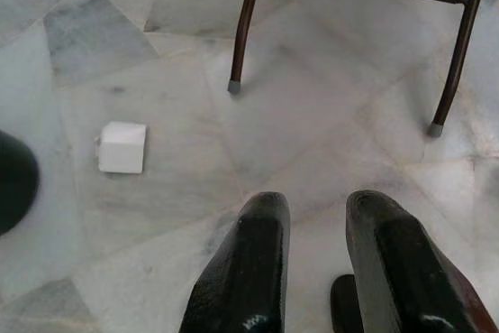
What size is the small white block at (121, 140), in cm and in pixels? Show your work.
Actual span ≈ 10.6 cm
Opposite edges: (118, 173), (123, 121)
Apparent span = √((123 − 118)² + (173 − 121)²) = 52 px
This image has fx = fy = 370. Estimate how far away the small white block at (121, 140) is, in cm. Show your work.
Depth = focal length × actual span / apparent span = 370 × 10.6 / 52 = 75.4 cm
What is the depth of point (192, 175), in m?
0.727
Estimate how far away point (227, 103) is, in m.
0.760
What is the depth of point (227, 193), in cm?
71.5
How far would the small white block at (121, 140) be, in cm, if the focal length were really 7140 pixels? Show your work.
Depth = focal length × actual span / apparent span = 7140 × 10.6 / 52 = 1455.5 cm
